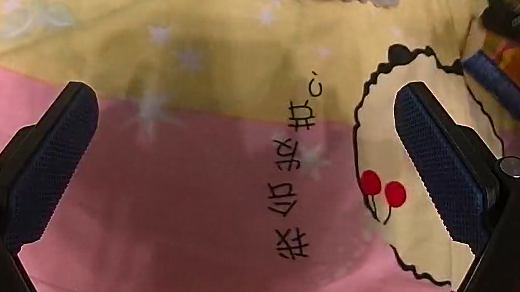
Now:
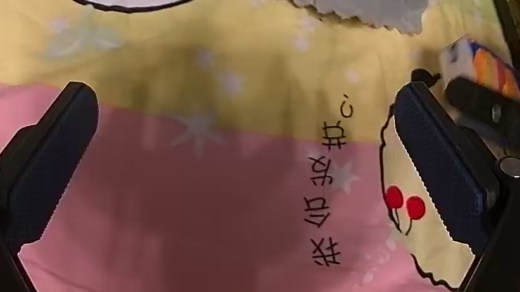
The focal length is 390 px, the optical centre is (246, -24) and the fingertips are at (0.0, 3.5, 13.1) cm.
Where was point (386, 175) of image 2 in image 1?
[361, 159]
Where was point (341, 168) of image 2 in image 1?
[309, 151]
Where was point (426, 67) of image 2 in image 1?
[405, 42]
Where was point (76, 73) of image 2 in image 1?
[25, 52]
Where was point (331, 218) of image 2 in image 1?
[298, 206]
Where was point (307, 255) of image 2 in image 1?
[272, 247]
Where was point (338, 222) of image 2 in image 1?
[306, 210]
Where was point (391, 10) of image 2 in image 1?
out of view
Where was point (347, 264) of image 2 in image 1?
[317, 257]
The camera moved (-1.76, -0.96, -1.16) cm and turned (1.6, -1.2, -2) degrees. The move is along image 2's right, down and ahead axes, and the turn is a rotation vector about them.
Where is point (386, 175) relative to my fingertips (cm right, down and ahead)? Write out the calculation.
In image 1: (361, 159)
Lens distortion: too large to triangulate
Depth: about 17.9 cm
Right of the camera: about 7.5 cm
Down from the camera: about 10.6 cm
From the fingertips = (right, down, depth) - fingertips = (7.5, 10.6, 17.9) - (0.0, 3.5, 13.1) = (7.5, 7.1, 4.8) cm
Between the fingers? no
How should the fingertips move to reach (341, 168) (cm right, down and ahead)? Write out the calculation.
In image 1: (309, 151)
Lens distortion: too large to triangulate
Depth: about 17.7 cm
Right of the camera: about 4.8 cm
Down from the camera: about 9.8 cm
From the fingertips = (right, down, depth) - fingertips = (4.8, 9.8, 17.7) - (0.0, 3.5, 13.1) = (4.8, 6.3, 4.6) cm
Between the fingers? no
